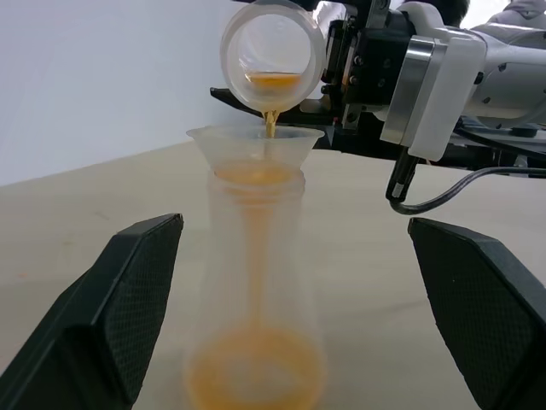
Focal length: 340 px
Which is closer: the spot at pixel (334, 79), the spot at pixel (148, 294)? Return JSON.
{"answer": "spot at pixel (148, 294)"}
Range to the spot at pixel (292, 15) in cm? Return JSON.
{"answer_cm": 15.5}
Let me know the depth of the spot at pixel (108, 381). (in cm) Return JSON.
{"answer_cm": 6.1}
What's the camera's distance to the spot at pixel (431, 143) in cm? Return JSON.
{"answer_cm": 14.6}
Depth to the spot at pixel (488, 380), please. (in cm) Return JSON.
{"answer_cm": 6.6}
